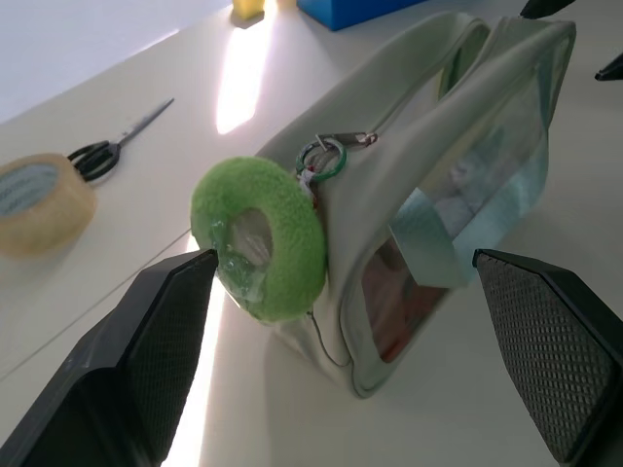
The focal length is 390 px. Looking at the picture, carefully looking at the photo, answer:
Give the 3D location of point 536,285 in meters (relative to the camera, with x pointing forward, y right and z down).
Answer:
(0.077, 0.045, 0.010)

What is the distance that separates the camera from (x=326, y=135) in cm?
16.3

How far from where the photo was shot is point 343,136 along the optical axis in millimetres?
166

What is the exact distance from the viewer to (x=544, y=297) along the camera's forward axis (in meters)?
0.07

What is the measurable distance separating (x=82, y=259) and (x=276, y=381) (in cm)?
23.2

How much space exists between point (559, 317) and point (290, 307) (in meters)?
0.09

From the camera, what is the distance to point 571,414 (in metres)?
0.07

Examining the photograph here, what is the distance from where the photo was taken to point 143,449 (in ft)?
0.21

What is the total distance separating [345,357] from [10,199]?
0.38 meters

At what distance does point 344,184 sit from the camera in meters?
0.15

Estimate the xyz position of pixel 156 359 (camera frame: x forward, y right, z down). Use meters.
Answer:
(0.065, -0.027, 0.021)

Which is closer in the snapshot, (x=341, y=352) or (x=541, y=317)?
(x=541, y=317)

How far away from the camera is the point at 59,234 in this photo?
0.37m

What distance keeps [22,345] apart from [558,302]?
0.38 meters

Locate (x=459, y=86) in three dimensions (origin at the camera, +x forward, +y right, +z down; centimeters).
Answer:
(18.0, 6.9, -7.0)

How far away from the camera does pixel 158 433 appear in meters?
0.07

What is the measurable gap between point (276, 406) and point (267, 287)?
14.4 cm

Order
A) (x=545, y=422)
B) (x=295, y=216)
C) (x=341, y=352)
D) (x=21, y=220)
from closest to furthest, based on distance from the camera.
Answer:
1. (x=545, y=422)
2. (x=295, y=216)
3. (x=341, y=352)
4. (x=21, y=220)

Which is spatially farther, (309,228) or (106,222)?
(106,222)

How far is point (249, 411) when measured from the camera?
0.821 feet

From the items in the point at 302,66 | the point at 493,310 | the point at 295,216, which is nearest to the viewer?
the point at 493,310

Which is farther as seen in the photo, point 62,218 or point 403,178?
point 62,218
